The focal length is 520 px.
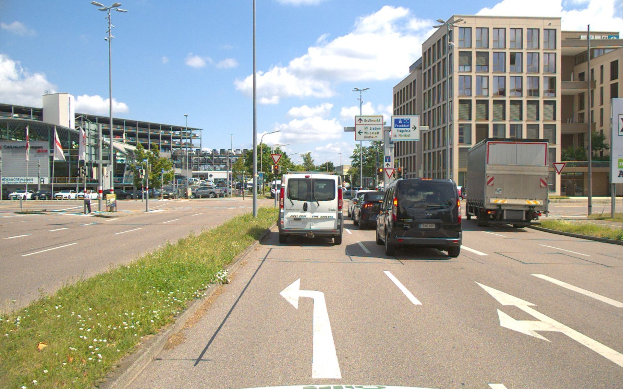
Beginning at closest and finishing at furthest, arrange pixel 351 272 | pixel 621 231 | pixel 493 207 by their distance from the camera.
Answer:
1. pixel 351 272
2. pixel 621 231
3. pixel 493 207

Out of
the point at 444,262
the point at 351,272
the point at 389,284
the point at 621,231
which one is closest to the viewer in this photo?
the point at 389,284

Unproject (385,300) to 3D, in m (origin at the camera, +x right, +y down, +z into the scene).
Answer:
(0.98, 1.48, 7.43)

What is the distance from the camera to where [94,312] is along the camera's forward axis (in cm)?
576

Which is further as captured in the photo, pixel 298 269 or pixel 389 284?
pixel 298 269

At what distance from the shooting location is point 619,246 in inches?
629

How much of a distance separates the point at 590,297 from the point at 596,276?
7.84 feet

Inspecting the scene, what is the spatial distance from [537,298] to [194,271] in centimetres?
520

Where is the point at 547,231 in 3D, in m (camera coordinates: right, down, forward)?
(9.77, 1.61, 22.20)

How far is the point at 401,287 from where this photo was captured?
28.3ft

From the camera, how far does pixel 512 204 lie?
22070mm

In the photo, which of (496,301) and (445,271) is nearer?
(496,301)

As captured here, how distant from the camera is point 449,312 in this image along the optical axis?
22.1 ft

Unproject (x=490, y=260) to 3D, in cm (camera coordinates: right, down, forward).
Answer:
(404, 154, 1219)

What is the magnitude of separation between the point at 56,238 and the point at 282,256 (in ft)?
33.3

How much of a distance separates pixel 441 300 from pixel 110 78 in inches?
1417

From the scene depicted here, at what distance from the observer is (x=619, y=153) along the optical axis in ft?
89.6

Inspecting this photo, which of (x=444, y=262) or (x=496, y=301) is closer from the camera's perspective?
(x=496, y=301)

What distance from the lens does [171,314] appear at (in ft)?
18.9

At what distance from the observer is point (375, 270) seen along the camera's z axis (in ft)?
33.9

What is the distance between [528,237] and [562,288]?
10646 mm

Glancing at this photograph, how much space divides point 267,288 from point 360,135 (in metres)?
30.8

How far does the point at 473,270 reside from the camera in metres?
10.6
